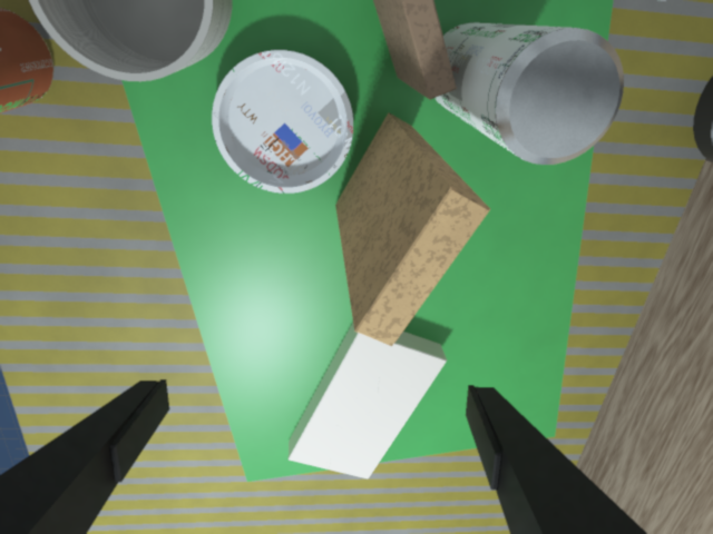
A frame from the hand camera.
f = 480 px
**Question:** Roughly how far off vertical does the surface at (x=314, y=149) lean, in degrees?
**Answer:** 90

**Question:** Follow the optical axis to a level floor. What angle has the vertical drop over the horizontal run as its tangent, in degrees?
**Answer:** 62

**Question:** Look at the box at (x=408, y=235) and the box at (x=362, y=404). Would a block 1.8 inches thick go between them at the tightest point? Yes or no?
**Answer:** Yes.

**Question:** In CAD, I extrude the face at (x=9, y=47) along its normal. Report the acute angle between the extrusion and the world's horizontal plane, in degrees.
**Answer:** 0

